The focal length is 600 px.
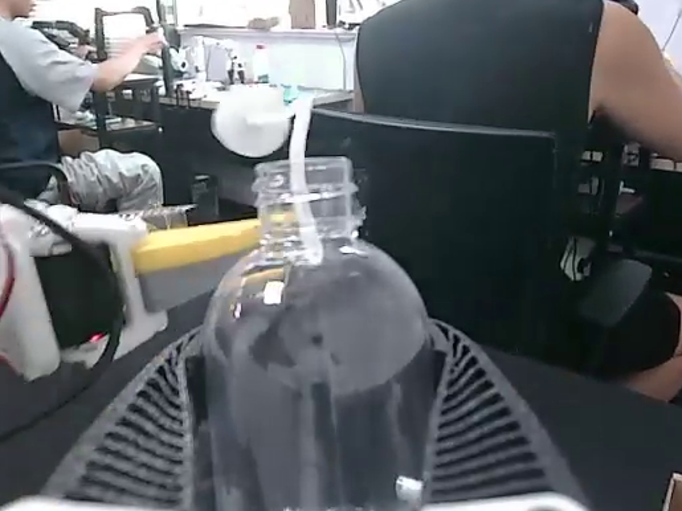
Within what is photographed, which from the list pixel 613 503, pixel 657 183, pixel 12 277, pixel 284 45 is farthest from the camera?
pixel 284 45

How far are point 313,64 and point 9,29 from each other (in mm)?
1184

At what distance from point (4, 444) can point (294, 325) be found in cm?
48.2

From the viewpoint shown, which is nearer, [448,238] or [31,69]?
[448,238]

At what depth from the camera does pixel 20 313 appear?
189 millimetres

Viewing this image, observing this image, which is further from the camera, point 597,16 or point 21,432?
point 597,16

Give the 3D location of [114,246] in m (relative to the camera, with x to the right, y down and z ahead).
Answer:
(-0.077, -0.003, 0.205)

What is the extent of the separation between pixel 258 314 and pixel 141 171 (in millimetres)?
1951

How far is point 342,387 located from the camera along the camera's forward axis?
10.9 centimetres

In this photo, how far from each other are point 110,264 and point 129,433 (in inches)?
4.77

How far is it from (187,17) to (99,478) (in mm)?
3284

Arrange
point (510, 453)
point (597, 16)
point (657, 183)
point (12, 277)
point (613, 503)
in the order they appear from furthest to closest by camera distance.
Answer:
point (657, 183) > point (597, 16) > point (613, 503) > point (12, 277) > point (510, 453)

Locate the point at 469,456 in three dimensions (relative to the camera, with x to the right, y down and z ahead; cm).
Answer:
(1.9, 3.0, 9.3)

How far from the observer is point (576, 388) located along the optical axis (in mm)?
556

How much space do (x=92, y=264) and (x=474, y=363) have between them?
142 mm

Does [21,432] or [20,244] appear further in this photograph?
[21,432]

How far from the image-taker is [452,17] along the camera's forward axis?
0.869 meters

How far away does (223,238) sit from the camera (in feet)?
0.758

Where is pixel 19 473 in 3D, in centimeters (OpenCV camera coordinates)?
(-24.1, 16.3, 45.8)

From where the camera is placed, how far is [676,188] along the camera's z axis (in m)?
1.586

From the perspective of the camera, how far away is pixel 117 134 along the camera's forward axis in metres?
2.122

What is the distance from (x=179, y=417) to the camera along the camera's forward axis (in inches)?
4.00

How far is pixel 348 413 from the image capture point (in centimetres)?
11.0
